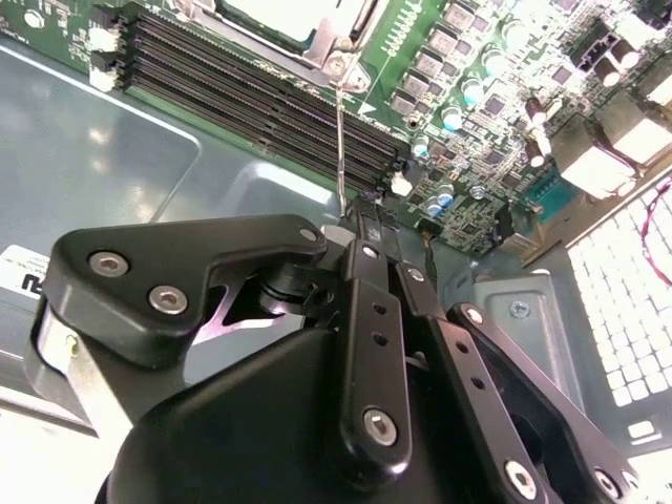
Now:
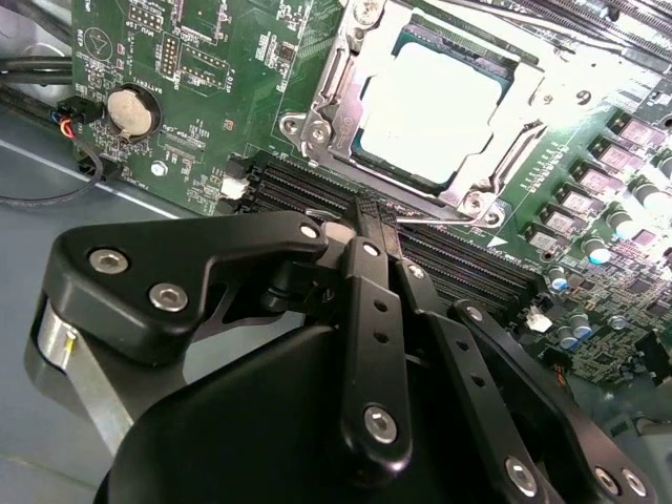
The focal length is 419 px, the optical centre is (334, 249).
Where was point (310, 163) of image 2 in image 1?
[179, 16]
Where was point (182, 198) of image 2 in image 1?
[65, 55]
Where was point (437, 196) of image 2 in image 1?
[302, 56]
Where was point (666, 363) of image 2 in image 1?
[510, 227]
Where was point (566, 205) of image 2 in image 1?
[420, 68]
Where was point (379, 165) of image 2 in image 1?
[249, 22]
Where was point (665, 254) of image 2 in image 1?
[513, 124]
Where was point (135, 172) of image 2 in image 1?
[12, 23]
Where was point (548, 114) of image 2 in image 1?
out of view
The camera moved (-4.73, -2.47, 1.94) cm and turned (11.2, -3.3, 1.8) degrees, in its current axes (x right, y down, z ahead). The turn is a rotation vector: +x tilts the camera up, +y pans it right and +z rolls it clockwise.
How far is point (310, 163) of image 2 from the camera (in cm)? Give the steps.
In image 1: (179, 16)
Lens distortion: small
Corrected for the turn = (179, 16) rotated by (-11.2, 3.3, -1.8) degrees = (212, 121)
Shift in x = 212 - 310 = -98 px
Pixels from centre = 212 - 334 = -122 px
Depth = (focal length × move right - pixels from centre × move ahead) / shift = (419 × (-4.73) - (-122) × 1.94) / (-98) = (-1981.87 - (-236.68)) / (-98) = -1745.19 / (-98) = 17.8 cm
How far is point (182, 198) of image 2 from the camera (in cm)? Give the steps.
In image 1: (65, 55)
Lens distortion: small
Corrected for the turn = (65, 55) rotated by (-11.2, 3.3, -1.8) degrees = (109, 159)
Shift in x = 109 - 182 = -73 px
Pixels from centre = 109 - 334 = -225 px
Depth = (focal length × move right - pixels from centre × move ahead) / shift = (419 × (-4.73) - (-225) × 1.94) / (-73) = (-1981.87 - (-436.5)) / (-73) = -1545.37 / (-73) = 21.2 cm
